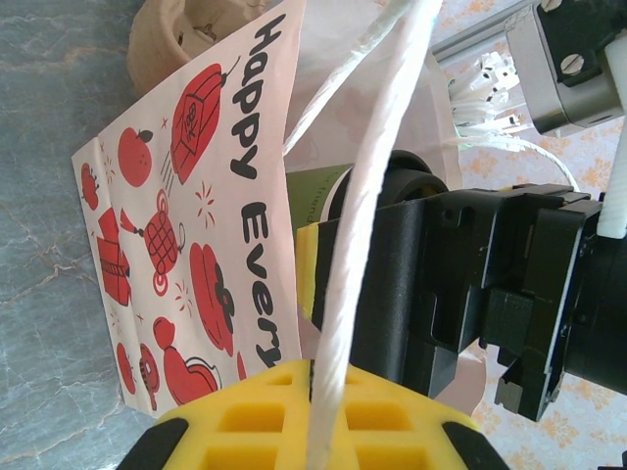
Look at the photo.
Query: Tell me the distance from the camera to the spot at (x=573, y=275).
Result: The range from the camera to the spot at (x=573, y=275) is 101 millimeters.
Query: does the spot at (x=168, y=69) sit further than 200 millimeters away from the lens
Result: yes
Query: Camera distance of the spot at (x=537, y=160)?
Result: The spot at (x=537, y=160) lies at roughly 716 millimeters from the camera.
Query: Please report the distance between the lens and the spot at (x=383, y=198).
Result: The depth of the spot at (x=383, y=198) is 154 millimeters.
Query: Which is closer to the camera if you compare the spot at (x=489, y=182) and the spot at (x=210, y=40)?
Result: Between the spot at (x=489, y=182) and the spot at (x=210, y=40), the one closer to the camera is the spot at (x=210, y=40).
